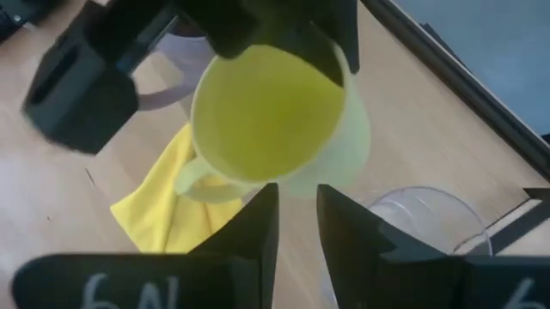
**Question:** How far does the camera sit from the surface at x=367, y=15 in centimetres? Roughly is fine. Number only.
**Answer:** 26

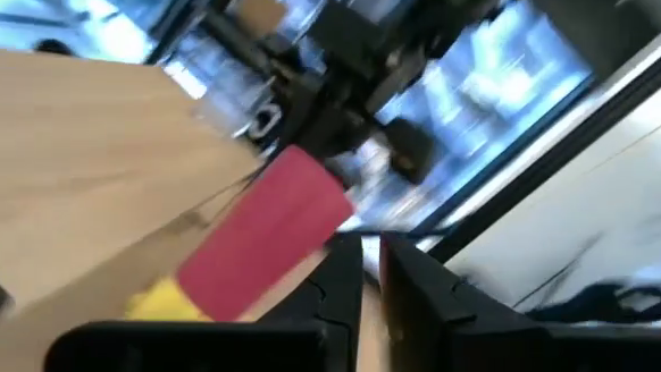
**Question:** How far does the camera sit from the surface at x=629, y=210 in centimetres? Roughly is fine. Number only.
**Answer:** 212

